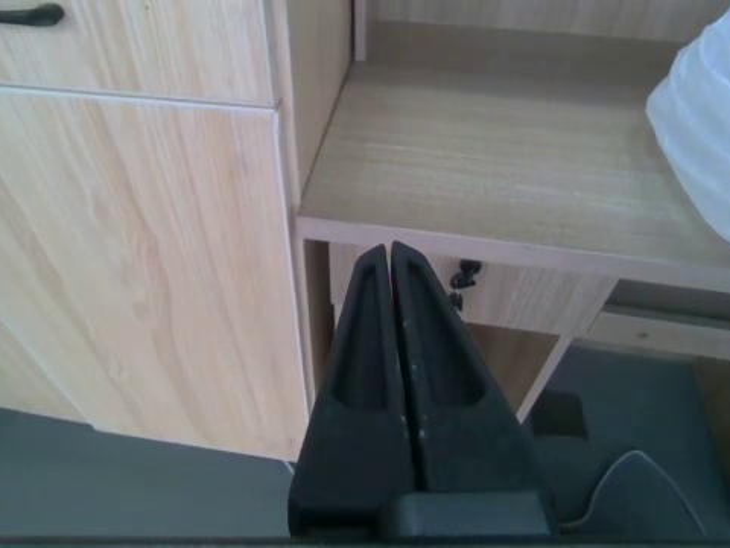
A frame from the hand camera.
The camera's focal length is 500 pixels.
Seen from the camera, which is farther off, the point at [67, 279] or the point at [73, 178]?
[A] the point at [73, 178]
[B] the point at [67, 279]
[B] the point at [67, 279]
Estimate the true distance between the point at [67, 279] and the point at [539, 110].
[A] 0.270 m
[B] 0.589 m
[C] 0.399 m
[B] 0.589 m
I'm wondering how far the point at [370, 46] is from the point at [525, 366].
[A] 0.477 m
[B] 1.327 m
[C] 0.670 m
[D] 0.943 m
[A] 0.477 m
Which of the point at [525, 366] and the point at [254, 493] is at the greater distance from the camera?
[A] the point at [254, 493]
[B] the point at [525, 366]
[A] the point at [254, 493]
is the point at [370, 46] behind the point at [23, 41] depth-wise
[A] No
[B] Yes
[B] Yes
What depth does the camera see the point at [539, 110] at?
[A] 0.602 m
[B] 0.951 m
[A] 0.602 m
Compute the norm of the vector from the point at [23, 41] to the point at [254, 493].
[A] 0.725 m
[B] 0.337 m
[A] 0.725 m
